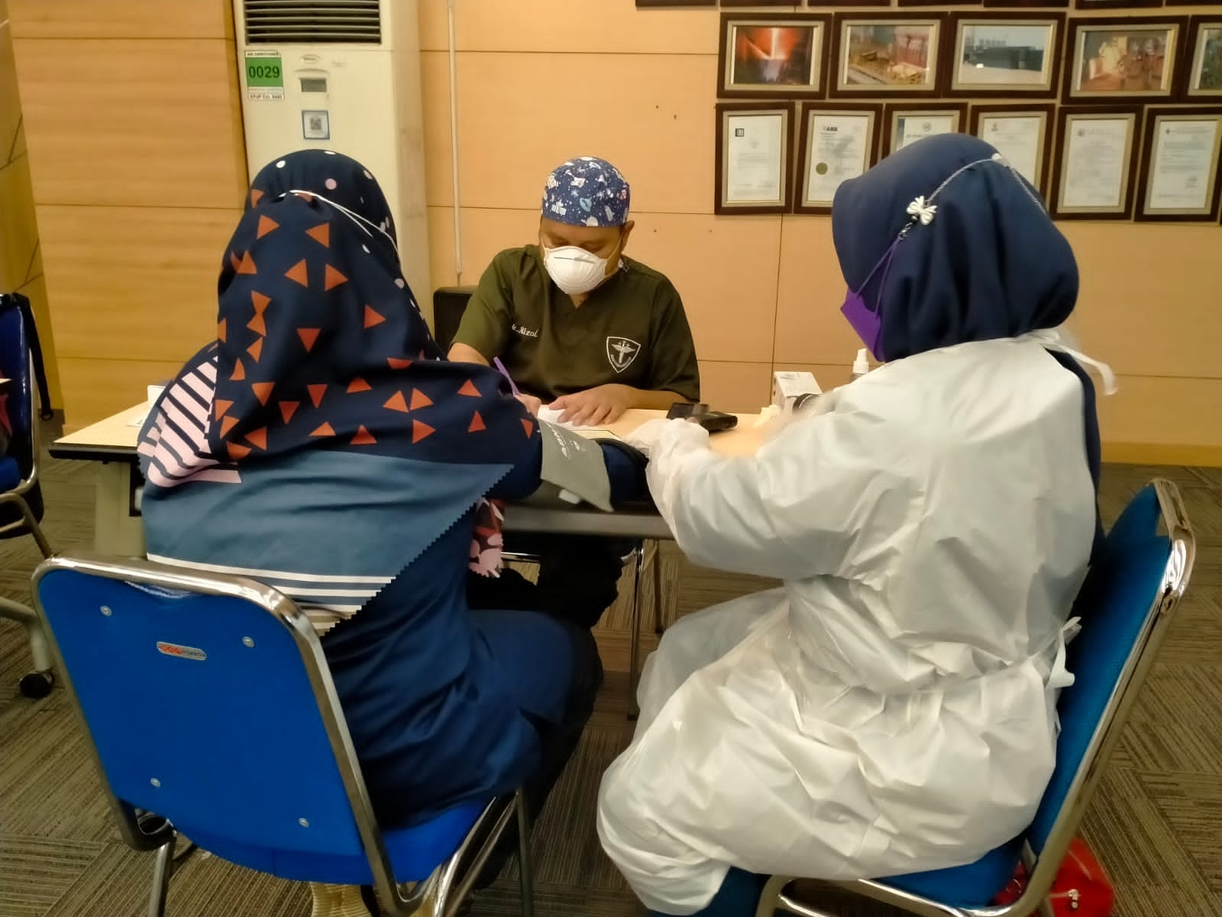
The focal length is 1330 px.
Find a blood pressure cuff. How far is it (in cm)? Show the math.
Position in the image: (572, 468)
Endpoints: (539, 422), (605, 511)
Size in the image = √((605 - 539)² + (511 - 422)²) = 111 px
Physical size ≈ 14.4 cm
Distance = focal length · physical size / size in the image = 1330 · 14.4 / 111 = 172.5 cm
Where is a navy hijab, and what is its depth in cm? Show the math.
Position in the image: (323, 400)
Endpoints: (315, 602), (327, 154)
Size in the image = √((327 - 315)² + (602 - 154)²) = 448 px
Physical size ≈ 49.0 cm
Distance = focal length · physical size / size in the image = 1330 · 49.0 / 448 = 145.5 cm
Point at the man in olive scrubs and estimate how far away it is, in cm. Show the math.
Position in the image: (582, 351)
Endpoints: (582, 157), (582, 623)
Size in the image = 623 - 157 = 466 px
Physical size ≈ 90.9 cm
Distance = focal length · physical size / size in the image = 1330 · 90.9 / 466 = 259.4 cm
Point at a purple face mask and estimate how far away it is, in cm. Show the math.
Position in the image: (864, 312)
Endpoints: (861, 342), (902, 234)
Size in the image = √((902 - 861)² + (342 - 234)²) = 116 px
Physical size ≈ 14.4 cm
Distance = focal length · physical size / size in the image = 1330 · 14.4 / 116 = 165.1 cm
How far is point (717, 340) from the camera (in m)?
4.058
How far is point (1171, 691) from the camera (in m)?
2.663
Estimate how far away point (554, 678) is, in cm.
165.9
